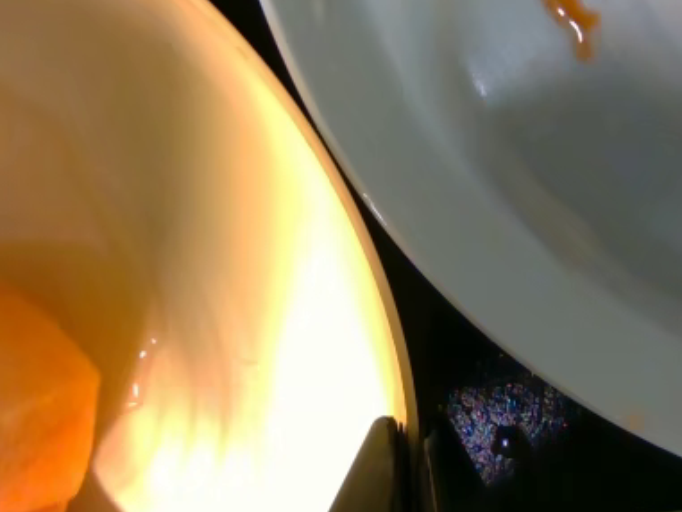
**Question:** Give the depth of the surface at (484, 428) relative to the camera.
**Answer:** It's roughly 0.105 metres from the lens.

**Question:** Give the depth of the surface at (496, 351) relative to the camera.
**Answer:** It's roughly 0.100 metres from the lens.

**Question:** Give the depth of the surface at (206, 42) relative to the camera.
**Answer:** It's roughly 0.101 metres from the lens.

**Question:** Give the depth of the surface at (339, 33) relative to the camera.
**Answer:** It's roughly 0.091 metres from the lens.

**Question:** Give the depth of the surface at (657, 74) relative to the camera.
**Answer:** It's roughly 0.081 metres from the lens.

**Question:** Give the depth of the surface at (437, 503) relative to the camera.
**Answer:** It's roughly 0.064 metres from the lens.

